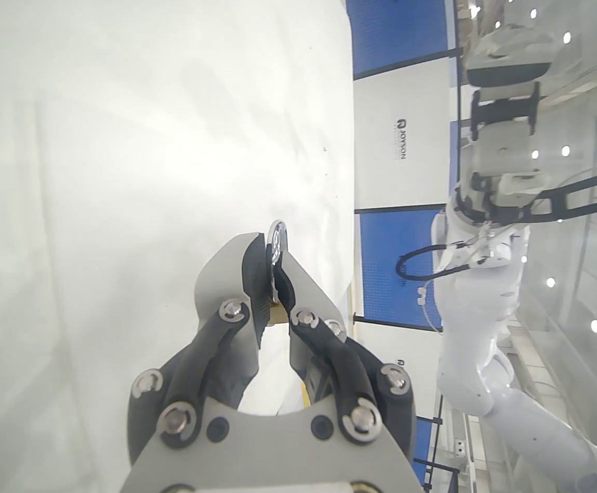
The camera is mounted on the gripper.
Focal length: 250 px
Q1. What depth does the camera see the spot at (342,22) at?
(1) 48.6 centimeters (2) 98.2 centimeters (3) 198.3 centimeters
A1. (1) 48.6 centimeters

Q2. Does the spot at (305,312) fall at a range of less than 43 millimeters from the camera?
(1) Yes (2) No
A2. (2) No

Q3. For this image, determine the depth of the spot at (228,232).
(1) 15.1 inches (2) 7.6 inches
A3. (2) 7.6 inches

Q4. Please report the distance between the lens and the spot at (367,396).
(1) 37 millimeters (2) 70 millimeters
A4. (2) 70 millimeters

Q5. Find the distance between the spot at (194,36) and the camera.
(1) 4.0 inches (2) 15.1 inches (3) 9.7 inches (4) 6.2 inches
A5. (4) 6.2 inches

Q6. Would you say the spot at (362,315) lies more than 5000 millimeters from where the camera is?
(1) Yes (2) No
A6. (2) No

